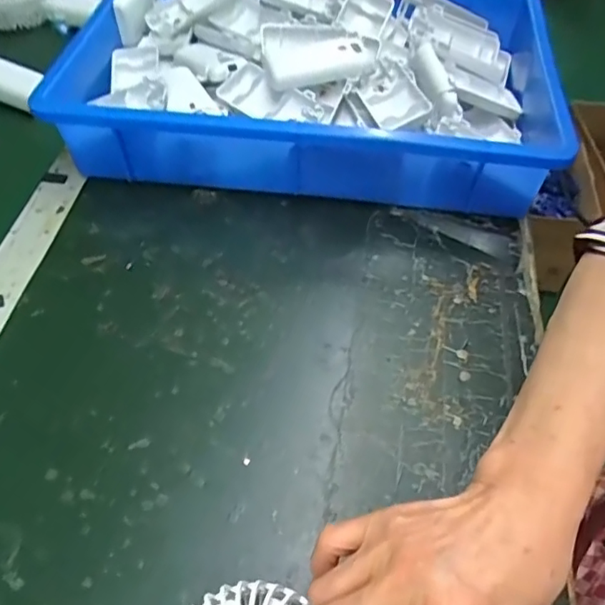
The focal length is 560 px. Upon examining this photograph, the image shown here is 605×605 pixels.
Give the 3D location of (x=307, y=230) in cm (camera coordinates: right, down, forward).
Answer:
(0.4, -6.2, 48.8)

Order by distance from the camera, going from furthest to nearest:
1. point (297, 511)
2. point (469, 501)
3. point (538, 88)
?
point (538, 88)
point (297, 511)
point (469, 501)

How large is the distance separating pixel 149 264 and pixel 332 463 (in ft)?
0.734

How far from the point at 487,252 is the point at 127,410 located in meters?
0.314

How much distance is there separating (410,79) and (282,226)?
174 millimetres

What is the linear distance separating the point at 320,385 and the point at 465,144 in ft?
0.714

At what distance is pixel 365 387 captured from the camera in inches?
15.38

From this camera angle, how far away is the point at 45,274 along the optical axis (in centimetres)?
45.0

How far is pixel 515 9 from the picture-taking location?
1.974 ft

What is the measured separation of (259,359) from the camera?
40.4 centimetres

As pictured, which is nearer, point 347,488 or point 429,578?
point 429,578

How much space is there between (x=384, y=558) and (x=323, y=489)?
11.5 cm

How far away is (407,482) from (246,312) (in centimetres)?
17.6

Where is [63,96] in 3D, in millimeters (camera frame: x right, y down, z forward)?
(-191, -164, 462)

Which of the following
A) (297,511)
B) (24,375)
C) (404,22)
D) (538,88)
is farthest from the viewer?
(404,22)

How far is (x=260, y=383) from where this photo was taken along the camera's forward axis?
1.280ft

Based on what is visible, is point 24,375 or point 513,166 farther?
point 513,166

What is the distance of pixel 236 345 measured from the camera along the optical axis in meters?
0.412

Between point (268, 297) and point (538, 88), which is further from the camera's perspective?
point (538, 88)

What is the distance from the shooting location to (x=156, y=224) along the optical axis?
1.597 feet

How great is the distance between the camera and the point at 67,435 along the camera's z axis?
365mm

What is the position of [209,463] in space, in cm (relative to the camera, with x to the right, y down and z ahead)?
(-5.9, 10.4, 35.4)

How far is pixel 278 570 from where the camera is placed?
1.034 ft
